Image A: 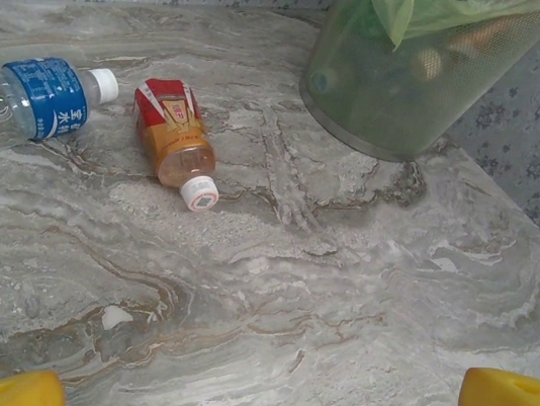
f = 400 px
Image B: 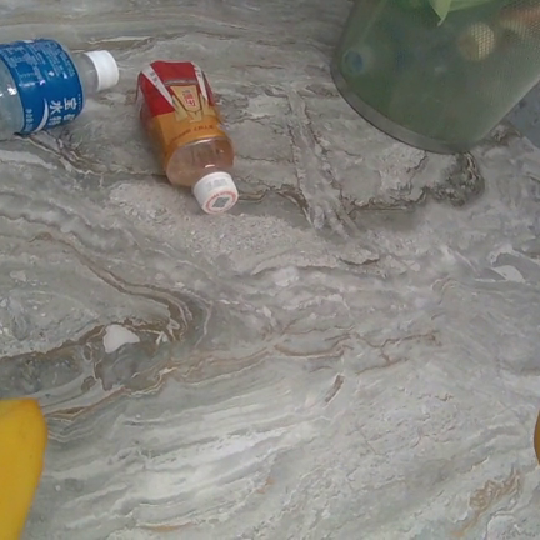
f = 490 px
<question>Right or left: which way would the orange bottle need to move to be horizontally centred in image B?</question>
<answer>right</answer>
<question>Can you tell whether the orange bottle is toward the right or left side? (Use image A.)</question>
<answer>left</answer>
